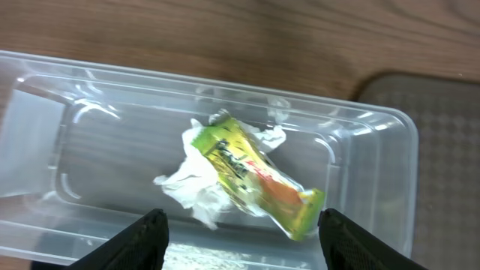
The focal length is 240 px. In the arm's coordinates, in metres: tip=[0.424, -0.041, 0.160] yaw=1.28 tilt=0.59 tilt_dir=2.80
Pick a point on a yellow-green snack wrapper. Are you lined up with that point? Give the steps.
Yellow-green snack wrapper: at (260, 190)
Going straight down, the gripper lands at: (235, 191)
Offset right in the image: about 0.022 m
Offset up in the image: about 0.001 m
Image right, in the arm's axes = (cos(yaw), sin(yaw)) = (cos(1.28), sin(1.28)) = (0.287, 0.958)
Image up, in the arm's axes = (-sin(yaw), cos(yaw)) = (-0.958, 0.287)
Move = offset right * image right + offset up * image up = 0.022 * (0.287, 0.958) + 0.001 * (-0.958, 0.287) = (0.005, 0.021) m
New position = tip + move = (0.424, -0.041) + (0.005, 0.021) = (0.429, -0.020) m
Length of the move = sqrt(0.005^2 + 0.021^2) = 0.022 m
Lined up (within 0.02 m)? 0.022 >= 0.02, so no
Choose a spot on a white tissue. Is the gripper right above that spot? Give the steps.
White tissue: at (192, 186)
Going straight down, the gripper lands at: (235, 191)
Offset right in the image: about -0.042 m
Offset up in the image: about 0.002 m
Image right, in the arm's axes = (cos(yaw), sin(yaw)) = (cos(1.28), sin(1.28)) = (0.287, 0.958)
Image up, in the arm's axes = (-sin(yaw), cos(yaw)) = (-0.958, 0.287)
Move = offset right * image right + offset up * image up = -0.042 * (0.287, 0.958) + 0.002 * (-0.958, 0.287) = (-0.014, -0.040) m
New position = tip + move = (0.424, -0.041) + (-0.014, -0.040) = (0.410, -0.081) m
Length of the move = sqrt((-0.014)^2 + (-0.040)^2) = 0.042 m
Lined up (within 0.02 m)? 0.042 >= 0.02, so no
